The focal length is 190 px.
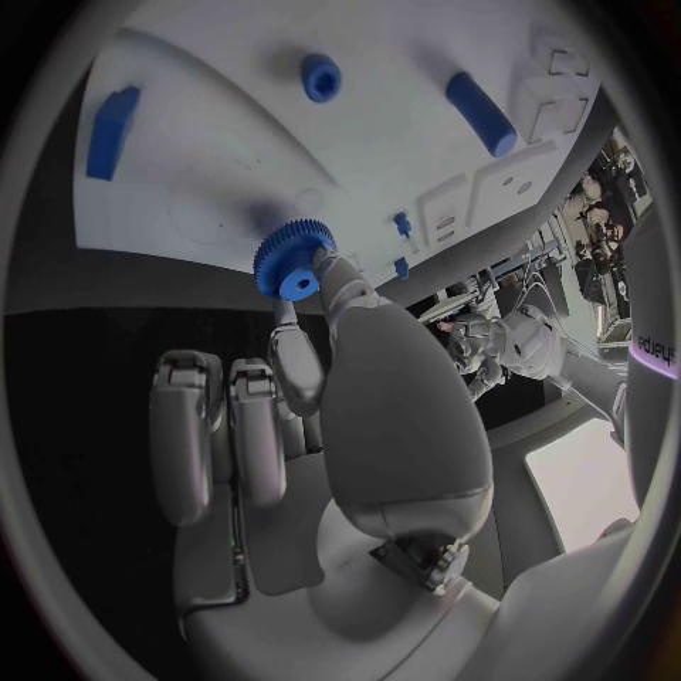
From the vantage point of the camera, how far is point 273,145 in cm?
7.6

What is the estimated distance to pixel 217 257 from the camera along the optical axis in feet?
0.448

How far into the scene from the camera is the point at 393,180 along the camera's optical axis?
0.124 metres

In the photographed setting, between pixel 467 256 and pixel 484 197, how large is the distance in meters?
0.251

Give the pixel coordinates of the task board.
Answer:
[213, 158]

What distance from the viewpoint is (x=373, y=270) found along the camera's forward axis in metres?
0.283

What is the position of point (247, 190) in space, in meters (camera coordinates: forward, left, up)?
(0.096, 0.053, 0.073)

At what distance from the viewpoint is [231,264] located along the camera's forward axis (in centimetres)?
15.3

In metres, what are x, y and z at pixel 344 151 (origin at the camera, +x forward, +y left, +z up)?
(0.088, -0.005, 0.086)

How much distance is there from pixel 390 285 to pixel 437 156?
29.7cm

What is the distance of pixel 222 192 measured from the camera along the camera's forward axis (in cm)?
8.8

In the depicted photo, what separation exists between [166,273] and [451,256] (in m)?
0.451

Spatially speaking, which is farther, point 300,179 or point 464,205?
point 464,205

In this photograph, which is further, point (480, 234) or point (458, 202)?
point (480, 234)

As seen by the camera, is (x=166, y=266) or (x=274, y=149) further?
(x=166, y=266)

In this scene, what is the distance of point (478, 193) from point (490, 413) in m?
3.381

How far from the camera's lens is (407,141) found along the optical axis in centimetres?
9.0

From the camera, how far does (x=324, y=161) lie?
0.092 meters

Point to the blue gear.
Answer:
(294,261)
